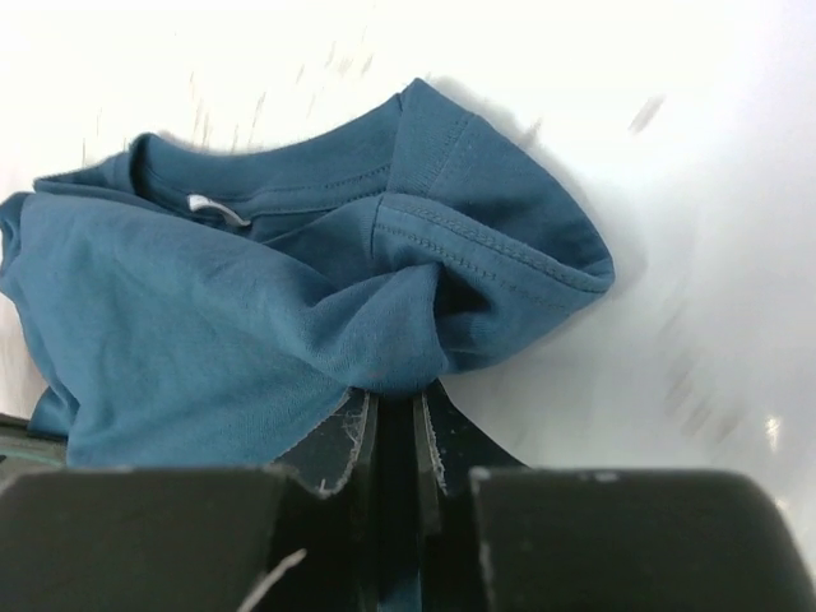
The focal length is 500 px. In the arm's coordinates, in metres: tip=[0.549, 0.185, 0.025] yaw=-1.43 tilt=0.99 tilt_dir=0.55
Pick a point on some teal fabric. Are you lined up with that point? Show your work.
Teal fabric: pixel (409, 251)
Spot straight below the gripper: (399, 376)
Error right in the picture ≈ 0.009 m
Error up in the picture ≈ 0.036 m
Picture right, in the arm's axes = (cos(yaw), sin(yaw)) = (cos(-1.43), sin(-1.43)) = (0.140, -0.990)
Picture up, in the arm's axes = (-sin(yaw), cos(yaw)) = (0.990, 0.140)
Move = error right * picture right + error up * picture up = 0.009 * (0.140, -0.990) + 0.036 * (0.990, 0.140) = (0.037, -0.004) m
Goal = tip + move = (0.549, 0.185) + (0.037, -0.004) = (0.586, 0.181) m
Length of the move = sqrt(0.037^2 + (-0.004)^2) = 0.037 m
Lined up (within 0.02 m)? 0.037 >= 0.02, so no
